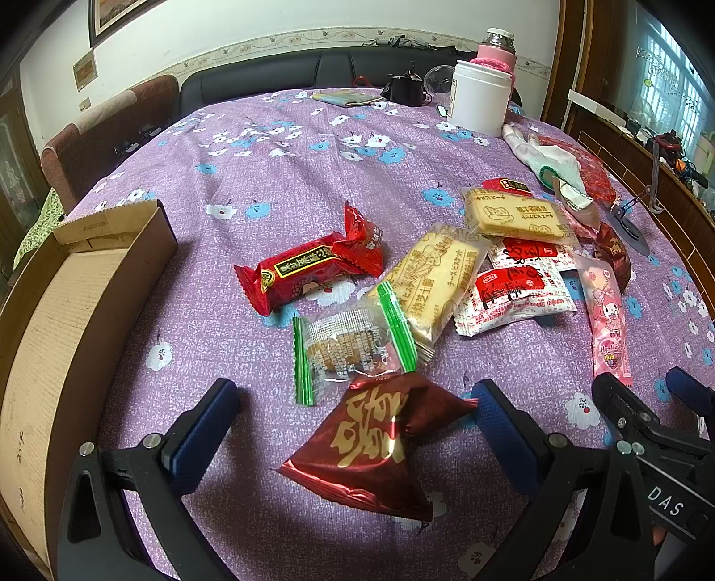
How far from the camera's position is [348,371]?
100 mm

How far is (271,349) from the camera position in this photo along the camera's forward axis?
0.408 ft

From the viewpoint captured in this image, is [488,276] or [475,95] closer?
[488,276]

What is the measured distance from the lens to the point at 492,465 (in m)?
0.09

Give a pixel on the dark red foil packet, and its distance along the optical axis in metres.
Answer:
(373, 447), 0.075 metres

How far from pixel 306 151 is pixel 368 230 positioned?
0.519ft

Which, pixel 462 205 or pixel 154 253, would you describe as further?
pixel 462 205

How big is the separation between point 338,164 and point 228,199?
9.8cm

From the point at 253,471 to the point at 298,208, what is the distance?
0.16 m

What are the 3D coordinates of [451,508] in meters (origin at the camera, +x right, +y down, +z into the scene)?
(0.038, 0.082, 0.081)

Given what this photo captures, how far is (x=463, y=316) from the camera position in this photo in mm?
127

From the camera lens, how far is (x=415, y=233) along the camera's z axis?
0.17m

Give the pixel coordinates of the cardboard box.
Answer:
(80, 286)

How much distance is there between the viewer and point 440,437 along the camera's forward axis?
0.327 ft

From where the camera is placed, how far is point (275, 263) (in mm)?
134

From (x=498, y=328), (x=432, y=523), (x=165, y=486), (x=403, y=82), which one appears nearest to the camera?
(x=165, y=486)

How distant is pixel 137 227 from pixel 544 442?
0.842 ft

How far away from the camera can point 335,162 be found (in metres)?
0.22

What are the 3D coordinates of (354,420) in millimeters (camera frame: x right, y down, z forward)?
(0, 40, 86)
